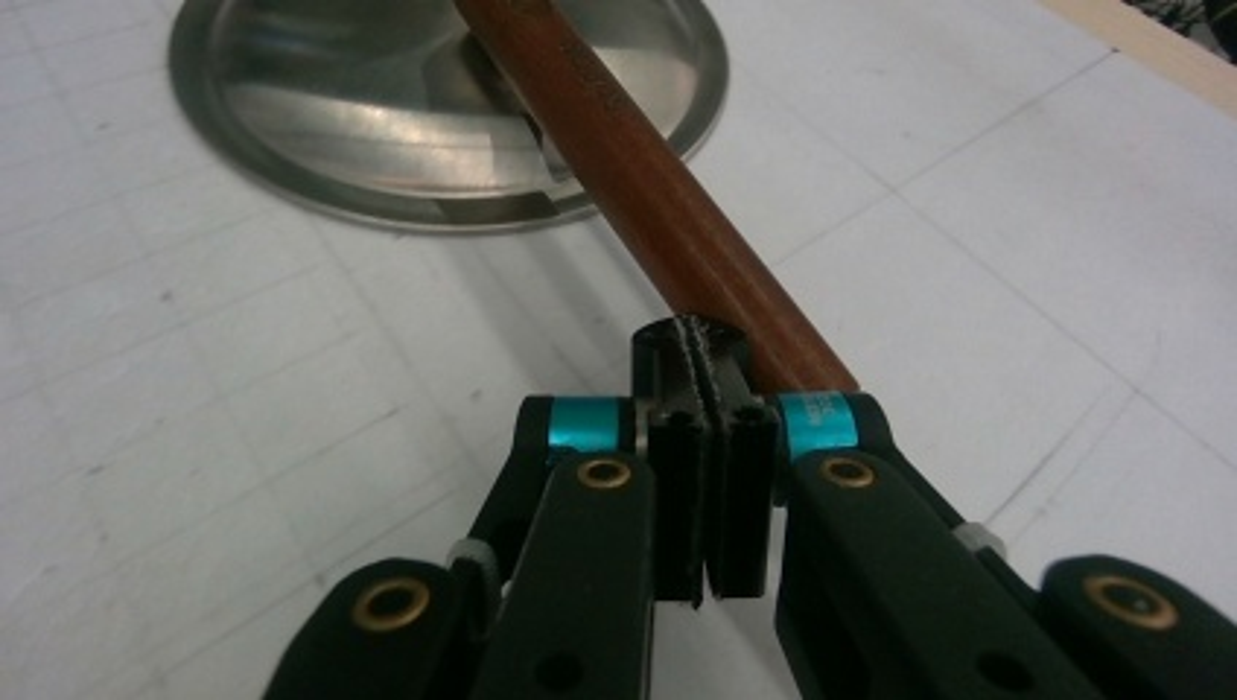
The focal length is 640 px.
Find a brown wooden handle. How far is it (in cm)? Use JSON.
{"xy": [707, 269], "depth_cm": 9.8}
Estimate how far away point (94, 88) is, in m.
0.150
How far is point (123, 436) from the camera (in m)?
0.108
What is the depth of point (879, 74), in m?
0.192
